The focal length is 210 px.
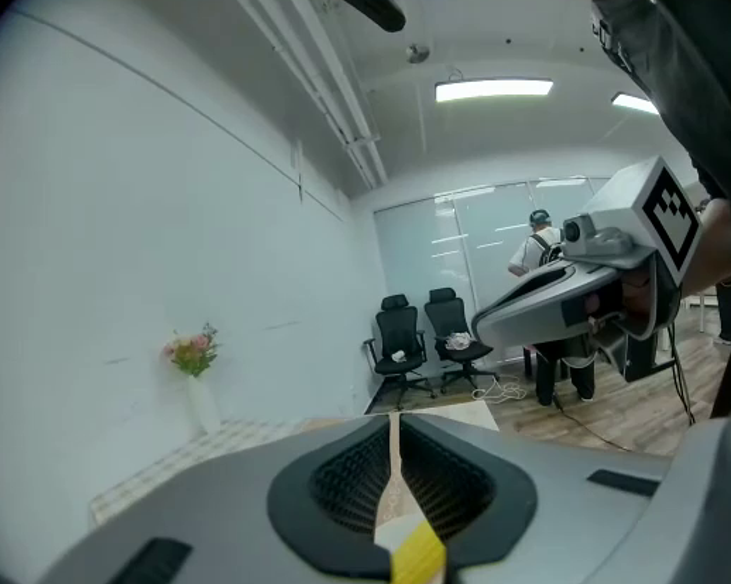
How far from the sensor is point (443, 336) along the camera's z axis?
81.74 inches

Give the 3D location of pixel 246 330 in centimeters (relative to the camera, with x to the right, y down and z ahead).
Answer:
(-51.7, 15.8, 87.0)

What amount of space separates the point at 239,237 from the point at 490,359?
99.52 inches

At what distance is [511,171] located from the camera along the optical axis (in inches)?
81.46

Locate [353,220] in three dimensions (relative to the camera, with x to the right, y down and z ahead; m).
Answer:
(-0.152, -0.862, 2.570)

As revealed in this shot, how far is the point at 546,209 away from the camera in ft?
6.43

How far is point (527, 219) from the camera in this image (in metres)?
2.04

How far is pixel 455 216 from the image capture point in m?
2.28

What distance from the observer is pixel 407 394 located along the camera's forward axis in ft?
6.73

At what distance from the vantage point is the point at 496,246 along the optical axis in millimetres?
2151

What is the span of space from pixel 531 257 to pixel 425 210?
4.770 feet

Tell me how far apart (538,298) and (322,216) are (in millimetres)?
1875

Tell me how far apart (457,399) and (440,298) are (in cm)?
105.0

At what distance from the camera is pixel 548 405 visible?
1105mm

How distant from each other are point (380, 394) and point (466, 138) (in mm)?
3174

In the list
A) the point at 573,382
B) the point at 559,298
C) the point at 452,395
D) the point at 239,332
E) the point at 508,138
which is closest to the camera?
the point at 559,298

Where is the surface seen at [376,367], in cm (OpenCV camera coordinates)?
(9.0, 69.3, 188.7)

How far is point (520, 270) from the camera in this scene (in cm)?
124.1

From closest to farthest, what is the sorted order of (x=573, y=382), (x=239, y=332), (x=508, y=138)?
1. (x=239, y=332)
2. (x=573, y=382)
3. (x=508, y=138)

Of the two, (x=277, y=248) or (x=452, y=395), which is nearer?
(x=277, y=248)

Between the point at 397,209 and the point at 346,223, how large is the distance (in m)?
0.64

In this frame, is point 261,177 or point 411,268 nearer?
point 261,177

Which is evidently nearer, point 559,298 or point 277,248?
point 559,298
